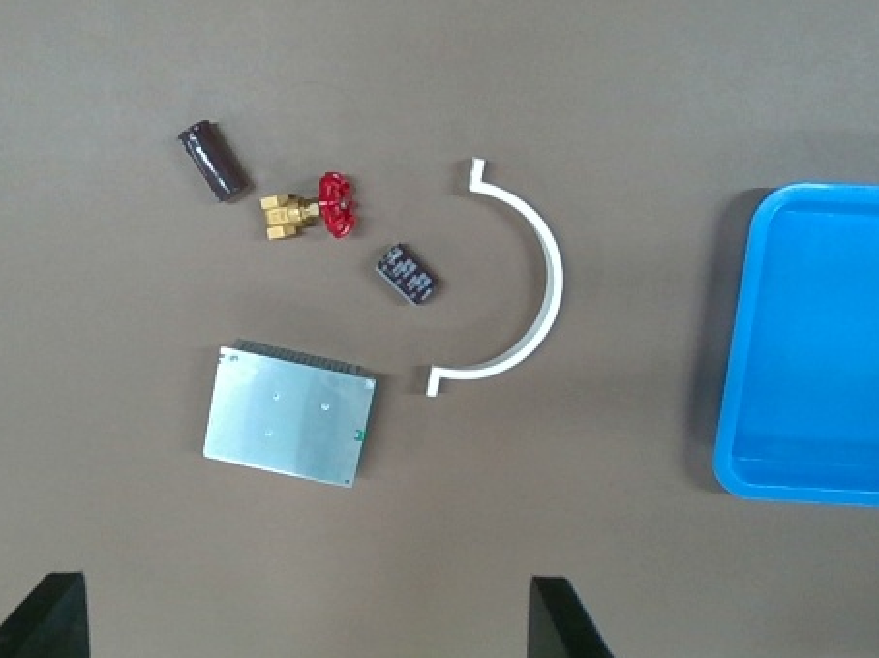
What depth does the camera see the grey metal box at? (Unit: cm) 62.4 cm
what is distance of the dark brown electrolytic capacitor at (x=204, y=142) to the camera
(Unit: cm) 59.9 cm
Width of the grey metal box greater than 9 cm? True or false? true
